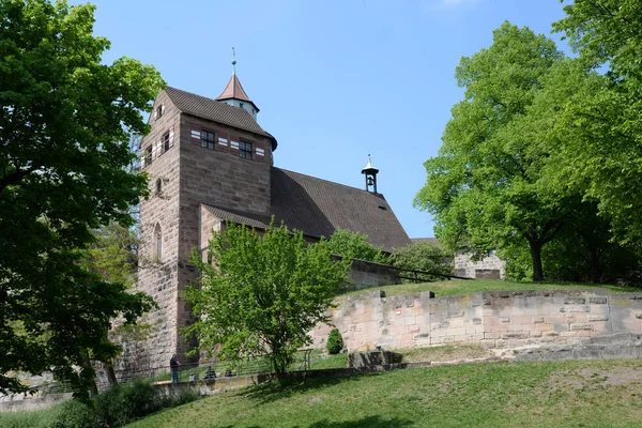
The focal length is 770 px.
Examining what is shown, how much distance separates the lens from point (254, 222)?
38062 mm

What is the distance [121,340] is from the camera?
37.2 meters

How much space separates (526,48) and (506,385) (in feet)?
68.6

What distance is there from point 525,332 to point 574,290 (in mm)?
2043

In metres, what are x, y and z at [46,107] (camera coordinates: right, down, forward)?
(-5.04, -1.96, 14.06)

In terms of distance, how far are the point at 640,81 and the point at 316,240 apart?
2239cm

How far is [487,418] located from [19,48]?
11852 mm

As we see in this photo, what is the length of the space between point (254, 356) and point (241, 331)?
1202 millimetres

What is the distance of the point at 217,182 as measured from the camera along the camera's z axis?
1534 inches

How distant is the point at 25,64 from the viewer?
14.1 metres

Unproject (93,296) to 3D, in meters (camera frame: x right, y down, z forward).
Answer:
(-4.87, 1.78, 16.39)

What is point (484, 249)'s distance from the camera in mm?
32875

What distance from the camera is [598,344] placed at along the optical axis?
71.1 ft

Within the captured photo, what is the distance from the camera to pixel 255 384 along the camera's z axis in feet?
77.4

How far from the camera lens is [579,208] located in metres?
31.2

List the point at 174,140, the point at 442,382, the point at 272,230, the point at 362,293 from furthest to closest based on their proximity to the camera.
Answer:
the point at 174,140
the point at 362,293
the point at 272,230
the point at 442,382

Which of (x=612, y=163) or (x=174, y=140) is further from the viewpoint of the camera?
(x=174, y=140)

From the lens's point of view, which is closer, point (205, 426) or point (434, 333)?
point (205, 426)

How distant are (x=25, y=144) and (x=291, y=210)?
28.9 metres

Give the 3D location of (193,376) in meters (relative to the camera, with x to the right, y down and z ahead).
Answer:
(-4.58, 5.81, 27.42)

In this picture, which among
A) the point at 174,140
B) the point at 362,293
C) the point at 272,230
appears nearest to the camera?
the point at 272,230

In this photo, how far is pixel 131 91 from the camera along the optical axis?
1728 cm

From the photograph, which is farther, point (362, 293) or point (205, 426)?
point (362, 293)
